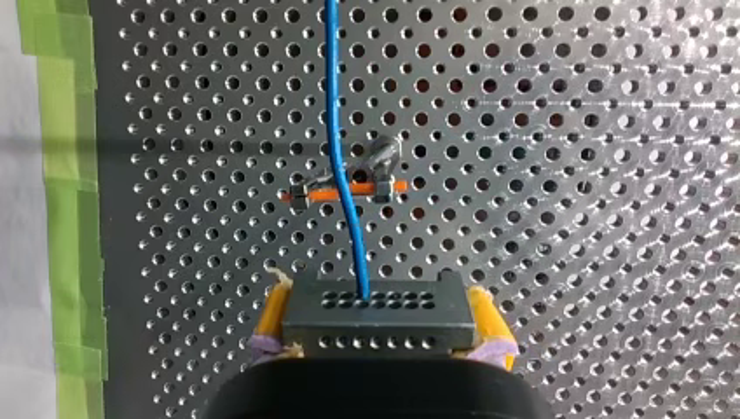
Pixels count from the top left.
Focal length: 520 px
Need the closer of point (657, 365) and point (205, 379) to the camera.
point (657, 365)
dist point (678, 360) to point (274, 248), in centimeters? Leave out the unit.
26.6
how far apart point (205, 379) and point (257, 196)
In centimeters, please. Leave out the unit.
14.4
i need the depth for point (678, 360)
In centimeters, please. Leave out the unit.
33.1
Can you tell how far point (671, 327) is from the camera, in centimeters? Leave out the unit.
32.6
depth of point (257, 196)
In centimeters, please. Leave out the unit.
34.3
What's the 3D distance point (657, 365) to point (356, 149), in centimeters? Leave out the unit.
23.3
